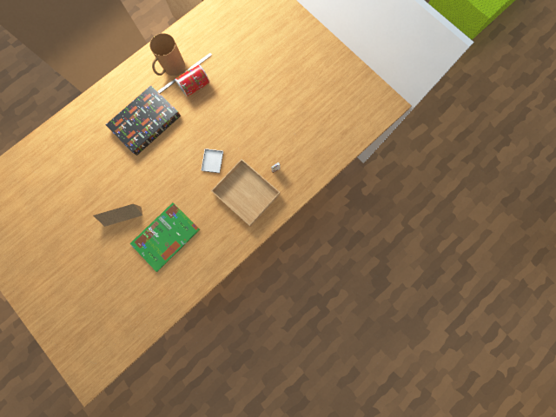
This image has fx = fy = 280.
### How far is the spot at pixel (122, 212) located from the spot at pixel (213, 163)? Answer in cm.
36 cm.

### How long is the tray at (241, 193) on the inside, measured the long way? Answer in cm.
18 cm.

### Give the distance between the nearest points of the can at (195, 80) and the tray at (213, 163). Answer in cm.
22 cm.

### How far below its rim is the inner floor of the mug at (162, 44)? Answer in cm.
11 cm.

